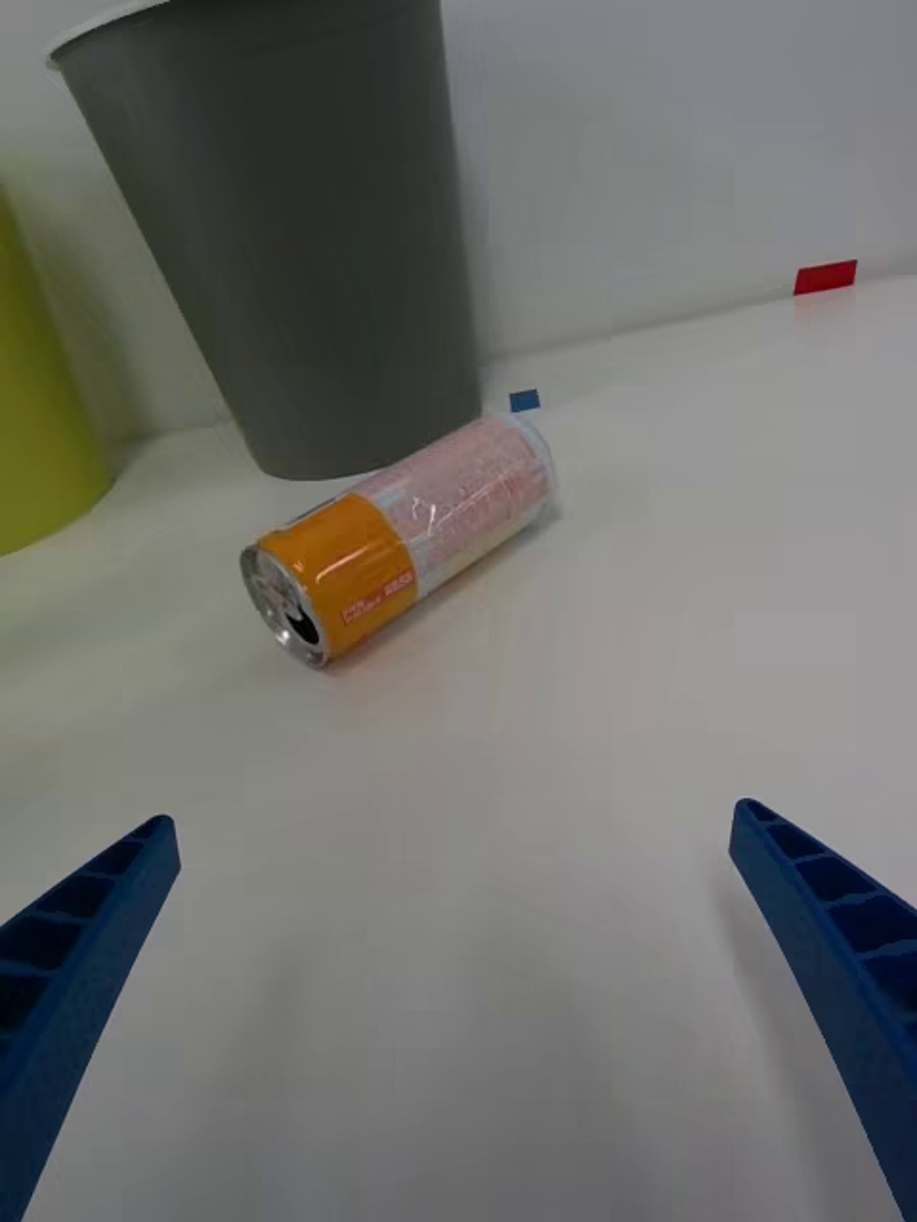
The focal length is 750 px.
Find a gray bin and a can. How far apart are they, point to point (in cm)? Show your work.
Gray bin: at (306, 228), depth ≈ 36.3 cm
Can: at (404, 541), depth ≈ 27.8 cm
Offset across the image ≈ 17.0 cm
Depth offset = 36.3 − 27.8 = 8.5 cm
Straight-line distance = √(offset across the image² + depth offset²) = √(17.0² + 8.5²) = 19.0 cm
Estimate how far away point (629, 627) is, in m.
0.27
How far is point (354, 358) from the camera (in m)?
0.41
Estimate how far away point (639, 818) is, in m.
0.20
